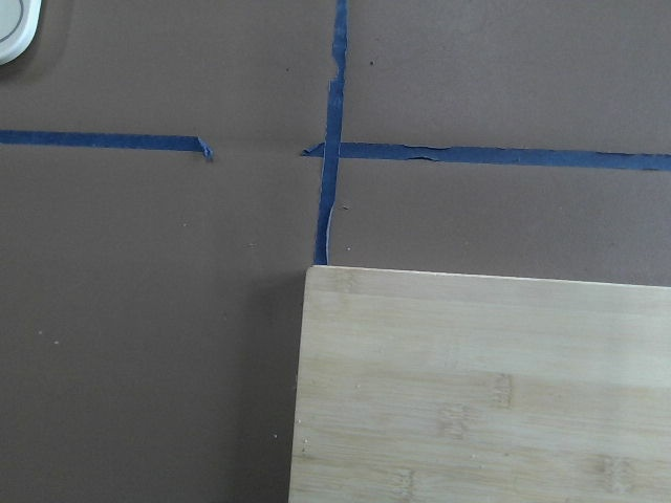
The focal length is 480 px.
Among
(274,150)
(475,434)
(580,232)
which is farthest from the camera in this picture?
(274,150)

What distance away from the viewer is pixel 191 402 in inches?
12.02

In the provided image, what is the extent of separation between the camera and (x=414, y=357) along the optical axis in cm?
27.9

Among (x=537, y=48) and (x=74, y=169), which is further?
(x=74, y=169)

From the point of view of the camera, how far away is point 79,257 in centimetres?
32.5

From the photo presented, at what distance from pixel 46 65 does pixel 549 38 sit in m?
0.34

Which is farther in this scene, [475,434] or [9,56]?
[9,56]

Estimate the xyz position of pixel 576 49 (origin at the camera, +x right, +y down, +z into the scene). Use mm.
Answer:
(150, -126, 303)

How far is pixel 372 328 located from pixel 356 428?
0.06m

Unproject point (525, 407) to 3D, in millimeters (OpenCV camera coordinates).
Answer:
(105, 87, 268)

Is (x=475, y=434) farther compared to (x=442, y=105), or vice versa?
(x=442, y=105)

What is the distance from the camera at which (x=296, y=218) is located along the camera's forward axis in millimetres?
311

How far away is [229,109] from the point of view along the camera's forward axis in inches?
12.81

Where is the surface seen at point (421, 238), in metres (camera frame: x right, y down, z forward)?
(0.053, -0.007, 0.301)

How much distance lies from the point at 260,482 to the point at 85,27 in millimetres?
332

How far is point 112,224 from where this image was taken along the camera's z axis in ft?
1.07

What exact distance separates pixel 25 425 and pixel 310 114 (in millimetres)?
277

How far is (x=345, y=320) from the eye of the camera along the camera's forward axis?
0.936 ft

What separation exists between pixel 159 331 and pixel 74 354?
0.197 feet

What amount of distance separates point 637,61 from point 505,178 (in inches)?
4.30

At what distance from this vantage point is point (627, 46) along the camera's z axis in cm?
30.0

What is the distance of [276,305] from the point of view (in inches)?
12.06

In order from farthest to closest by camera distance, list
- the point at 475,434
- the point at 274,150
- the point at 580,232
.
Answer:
the point at 274,150
the point at 580,232
the point at 475,434
